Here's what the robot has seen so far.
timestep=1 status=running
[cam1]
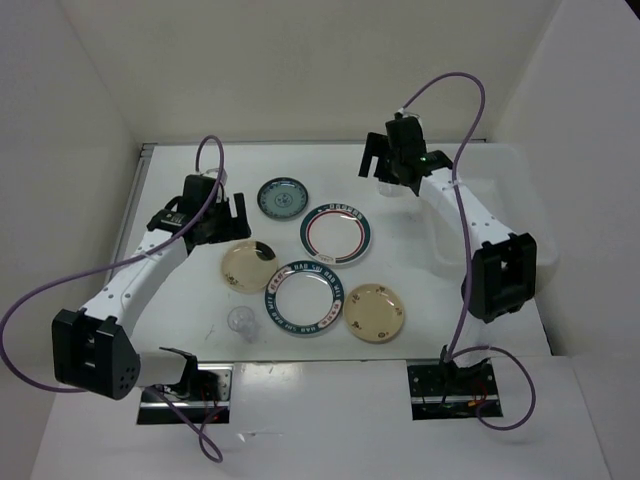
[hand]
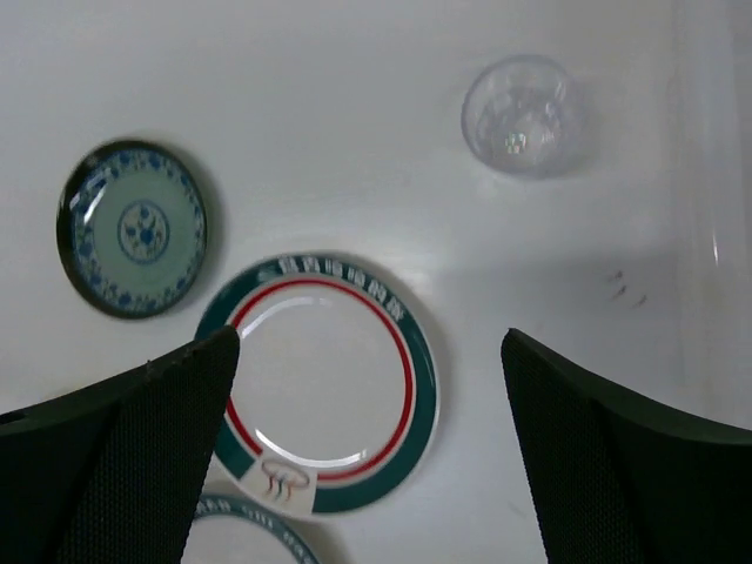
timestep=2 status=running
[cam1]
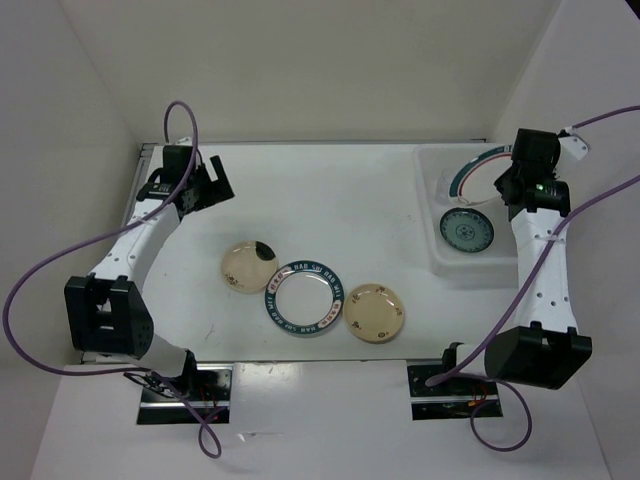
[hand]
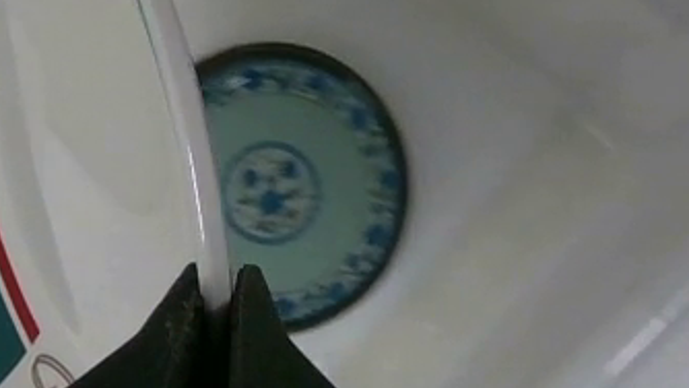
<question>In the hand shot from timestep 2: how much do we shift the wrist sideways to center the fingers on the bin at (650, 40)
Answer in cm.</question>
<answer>Right: 15.6 cm</answer>
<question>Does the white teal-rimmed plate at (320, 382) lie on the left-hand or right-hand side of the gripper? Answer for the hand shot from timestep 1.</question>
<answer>Left</answer>
